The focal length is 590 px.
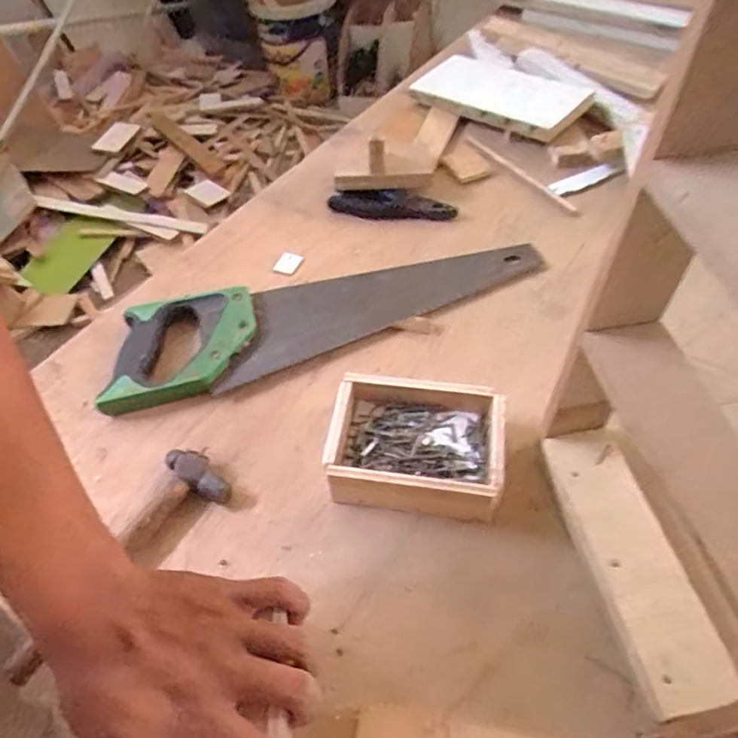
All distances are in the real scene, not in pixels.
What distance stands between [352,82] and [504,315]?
5.651ft

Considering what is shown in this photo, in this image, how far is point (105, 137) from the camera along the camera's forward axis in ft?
7.10

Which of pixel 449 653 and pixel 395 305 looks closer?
pixel 449 653

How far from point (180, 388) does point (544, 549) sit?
0.32 metres

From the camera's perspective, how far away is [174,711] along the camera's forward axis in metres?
0.31

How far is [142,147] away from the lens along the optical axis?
6.571 feet

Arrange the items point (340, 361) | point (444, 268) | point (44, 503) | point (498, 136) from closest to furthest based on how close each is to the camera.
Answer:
point (44, 503)
point (340, 361)
point (444, 268)
point (498, 136)

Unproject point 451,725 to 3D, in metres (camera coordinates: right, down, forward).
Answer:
(0.050, 0.216, 0.359)

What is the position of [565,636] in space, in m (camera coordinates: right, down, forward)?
(0.127, 0.172, 0.382)

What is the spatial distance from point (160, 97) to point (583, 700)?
2556mm

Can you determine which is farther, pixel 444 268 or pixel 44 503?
pixel 444 268

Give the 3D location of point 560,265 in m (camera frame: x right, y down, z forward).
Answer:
(0.195, -0.105, 0.604)

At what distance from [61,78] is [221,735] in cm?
259.1

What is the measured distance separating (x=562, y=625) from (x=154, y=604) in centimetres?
25.4

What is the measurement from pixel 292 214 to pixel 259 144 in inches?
60.41

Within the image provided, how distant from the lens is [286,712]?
1.098ft

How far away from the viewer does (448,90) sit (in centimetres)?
81.5

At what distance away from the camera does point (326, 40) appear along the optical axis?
6.383 ft

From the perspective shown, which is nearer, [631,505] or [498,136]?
[631,505]

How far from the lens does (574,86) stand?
73.5 cm

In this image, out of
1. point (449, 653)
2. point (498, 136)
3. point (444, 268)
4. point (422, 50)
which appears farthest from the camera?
point (422, 50)

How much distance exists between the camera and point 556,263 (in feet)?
1.99

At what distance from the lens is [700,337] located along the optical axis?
577 mm
